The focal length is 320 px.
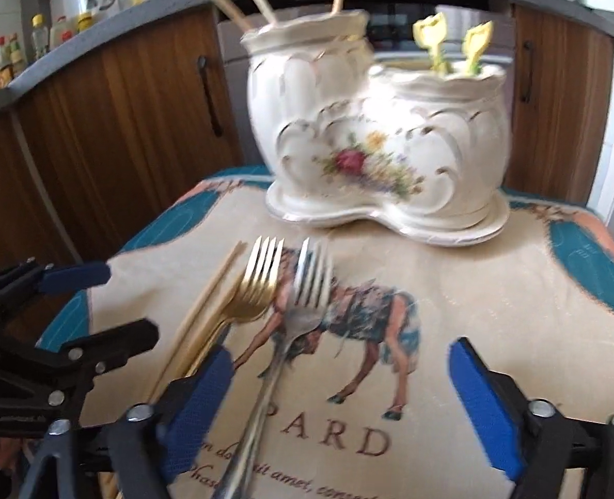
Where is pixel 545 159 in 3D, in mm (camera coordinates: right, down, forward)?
(629, -252, 655)

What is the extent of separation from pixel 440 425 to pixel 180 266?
0.694ft

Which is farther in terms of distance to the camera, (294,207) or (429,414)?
(294,207)

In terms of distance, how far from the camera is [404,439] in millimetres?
113

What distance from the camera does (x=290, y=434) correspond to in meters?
0.125

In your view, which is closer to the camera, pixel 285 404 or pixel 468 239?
pixel 285 404

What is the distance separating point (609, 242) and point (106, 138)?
749 millimetres

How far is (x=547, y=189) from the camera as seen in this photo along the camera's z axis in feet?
2.347

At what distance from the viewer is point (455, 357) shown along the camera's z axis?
0.324 ft

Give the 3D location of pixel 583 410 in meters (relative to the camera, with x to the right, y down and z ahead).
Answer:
(0.128, 0.076, 0.092)

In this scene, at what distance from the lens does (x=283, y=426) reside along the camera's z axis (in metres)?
0.129

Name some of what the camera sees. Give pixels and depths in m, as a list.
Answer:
- flower motif (377,142): 0.171 m
- gold-coloured metal fork (251,291): 0.203 m
- plain silver metal fork (274,370): 0.154 m
- beige-and-teal quilted horse-print mat (521,309): 0.149 m

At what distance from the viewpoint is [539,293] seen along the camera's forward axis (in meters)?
0.154

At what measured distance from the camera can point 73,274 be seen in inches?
7.14

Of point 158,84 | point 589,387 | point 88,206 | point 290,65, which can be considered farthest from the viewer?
point 88,206

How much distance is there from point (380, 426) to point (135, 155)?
61.3cm

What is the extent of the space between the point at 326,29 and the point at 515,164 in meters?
0.727

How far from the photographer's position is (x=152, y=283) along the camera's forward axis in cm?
22.9
